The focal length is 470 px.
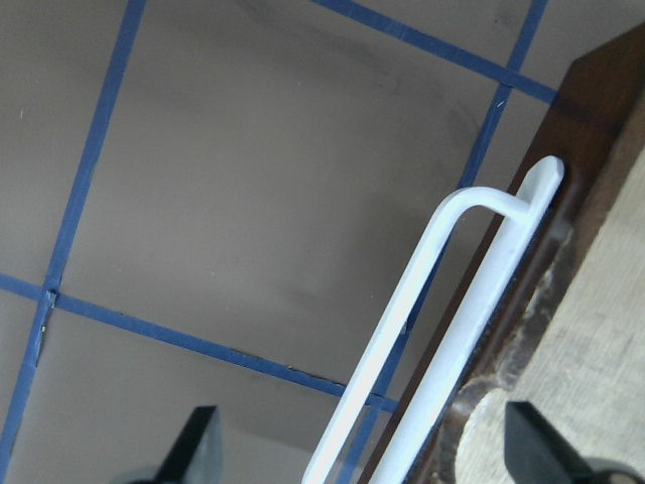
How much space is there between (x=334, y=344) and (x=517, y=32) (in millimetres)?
243

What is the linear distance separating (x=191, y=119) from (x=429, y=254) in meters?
0.189

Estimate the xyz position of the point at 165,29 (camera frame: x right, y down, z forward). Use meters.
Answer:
(-0.100, -0.129, 0.285)

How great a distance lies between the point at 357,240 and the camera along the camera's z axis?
31.9 centimetres

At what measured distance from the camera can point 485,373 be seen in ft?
0.533

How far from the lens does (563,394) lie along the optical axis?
224mm

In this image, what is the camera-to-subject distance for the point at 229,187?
30.5 centimetres

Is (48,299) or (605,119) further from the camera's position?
(48,299)

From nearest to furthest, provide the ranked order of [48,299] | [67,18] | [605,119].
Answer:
[605,119], [67,18], [48,299]

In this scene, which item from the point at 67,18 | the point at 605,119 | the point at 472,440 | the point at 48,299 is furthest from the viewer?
the point at 48,299

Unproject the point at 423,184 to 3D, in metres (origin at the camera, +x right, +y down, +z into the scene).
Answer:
(0.065, -0.037, 0.317)

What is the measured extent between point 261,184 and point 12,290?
17.8 cm

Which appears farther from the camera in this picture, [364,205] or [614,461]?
[364,205]

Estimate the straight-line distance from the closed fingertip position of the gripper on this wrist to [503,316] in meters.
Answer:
0.061

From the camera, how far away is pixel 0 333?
308 mm

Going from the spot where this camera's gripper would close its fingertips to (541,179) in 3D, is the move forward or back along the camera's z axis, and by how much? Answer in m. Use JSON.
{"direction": "forward", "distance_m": 0.019}

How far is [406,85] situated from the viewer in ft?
0.998

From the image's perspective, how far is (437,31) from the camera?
0.300m

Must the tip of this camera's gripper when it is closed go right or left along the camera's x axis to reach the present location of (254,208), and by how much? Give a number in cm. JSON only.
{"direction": "left", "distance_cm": 6.0}

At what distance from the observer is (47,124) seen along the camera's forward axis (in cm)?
28.9

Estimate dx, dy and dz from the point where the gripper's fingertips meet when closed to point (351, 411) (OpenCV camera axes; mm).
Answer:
(-1, 10, 30)

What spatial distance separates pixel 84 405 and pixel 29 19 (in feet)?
0.826

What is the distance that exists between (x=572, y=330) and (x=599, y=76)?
0.114 meters

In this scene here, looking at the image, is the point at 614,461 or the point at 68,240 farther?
the point at 68,240

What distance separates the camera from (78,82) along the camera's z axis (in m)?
0.286

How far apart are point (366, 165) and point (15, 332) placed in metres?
0.259

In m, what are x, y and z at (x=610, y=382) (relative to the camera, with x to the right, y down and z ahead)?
(0.136, 0.069, 0.223)
